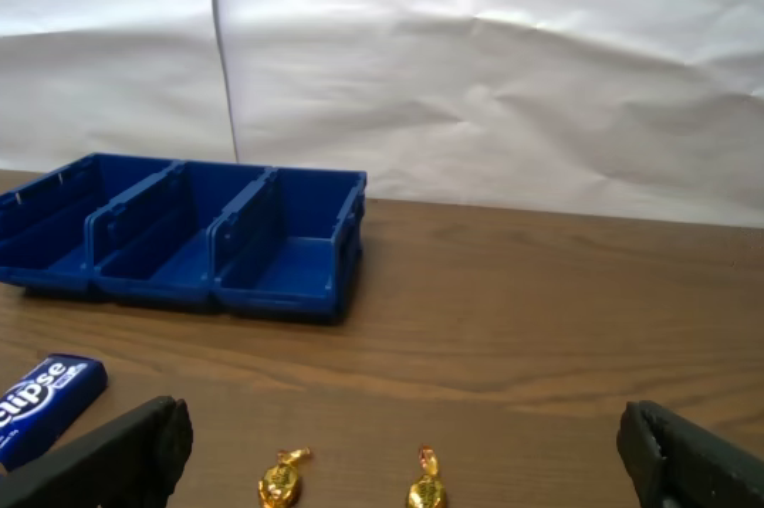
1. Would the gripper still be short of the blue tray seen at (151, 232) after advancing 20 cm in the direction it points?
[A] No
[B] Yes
B
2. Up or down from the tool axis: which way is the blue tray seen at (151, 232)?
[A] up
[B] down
B
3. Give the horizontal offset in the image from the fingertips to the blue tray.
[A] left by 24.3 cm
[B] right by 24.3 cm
A
